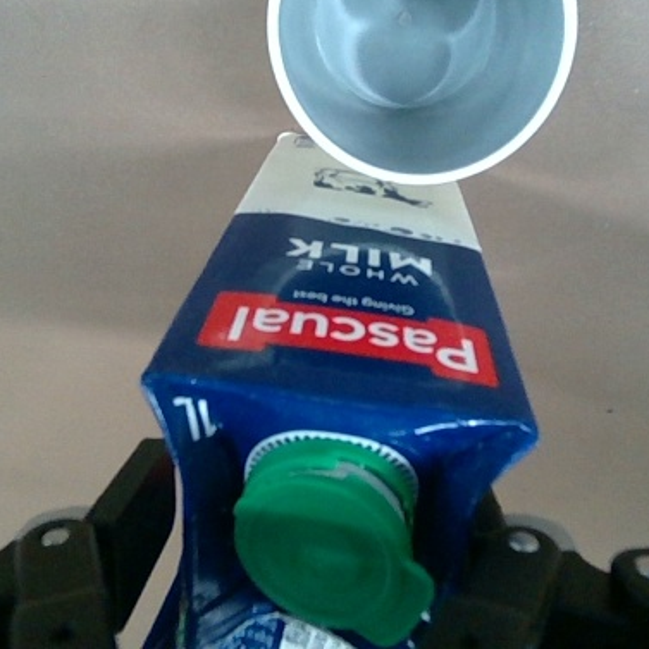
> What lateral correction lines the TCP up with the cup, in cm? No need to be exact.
4 to the right
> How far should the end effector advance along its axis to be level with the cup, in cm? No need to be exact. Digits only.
11
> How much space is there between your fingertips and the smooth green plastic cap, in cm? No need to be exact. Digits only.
6
